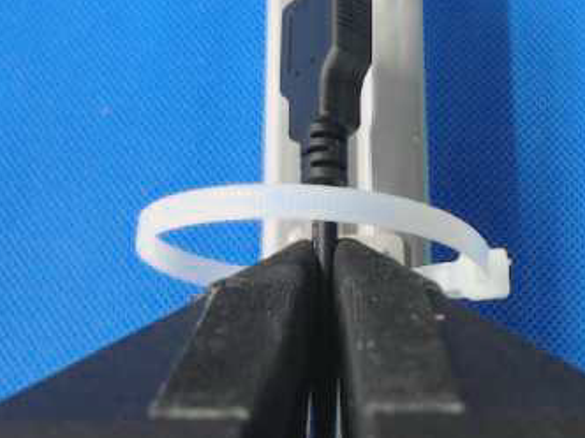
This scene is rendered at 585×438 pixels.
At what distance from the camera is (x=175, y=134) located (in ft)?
0.776

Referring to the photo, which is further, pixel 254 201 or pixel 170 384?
pixel 254 201

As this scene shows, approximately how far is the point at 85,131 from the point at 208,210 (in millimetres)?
85

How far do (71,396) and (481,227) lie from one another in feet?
0.486

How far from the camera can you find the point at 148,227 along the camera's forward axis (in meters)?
0.160

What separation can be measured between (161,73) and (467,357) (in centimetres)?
15.7

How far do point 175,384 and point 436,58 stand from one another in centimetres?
16.2

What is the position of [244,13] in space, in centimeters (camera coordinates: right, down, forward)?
(-1.0, -4.5, 24.9)

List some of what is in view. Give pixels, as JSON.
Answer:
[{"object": "wire", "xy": [326, 51]}]

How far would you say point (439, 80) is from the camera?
0.783 ft

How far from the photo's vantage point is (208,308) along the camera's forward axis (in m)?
0.119

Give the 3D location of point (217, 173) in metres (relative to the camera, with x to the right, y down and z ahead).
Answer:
(-0.015, -0.009, 0.232)

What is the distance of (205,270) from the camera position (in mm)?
180

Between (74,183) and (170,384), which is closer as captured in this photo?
(170,384)

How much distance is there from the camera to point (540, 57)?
0.239 m

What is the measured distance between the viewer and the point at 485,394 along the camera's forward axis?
8.7cm

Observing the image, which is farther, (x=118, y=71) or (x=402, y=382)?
(x=118, y=71)

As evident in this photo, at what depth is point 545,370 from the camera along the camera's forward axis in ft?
0.312
